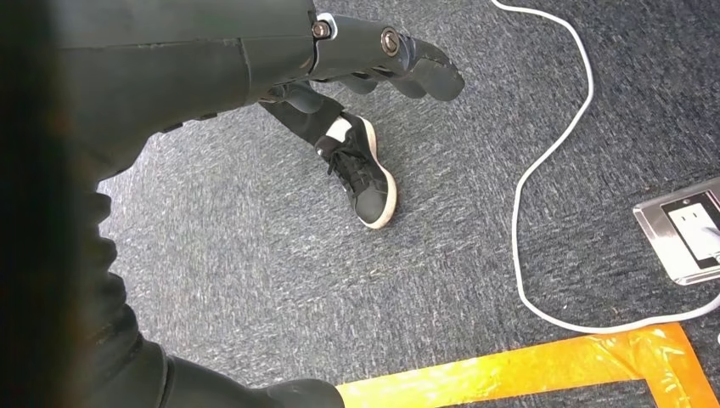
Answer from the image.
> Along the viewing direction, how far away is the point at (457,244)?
I'd say 54.6 cm.
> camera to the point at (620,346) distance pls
About 41.5 cm from the camera.
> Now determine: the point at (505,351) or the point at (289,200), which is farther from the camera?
It's the point at (289,200).
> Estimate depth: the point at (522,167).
It's about 52.7 cm away.
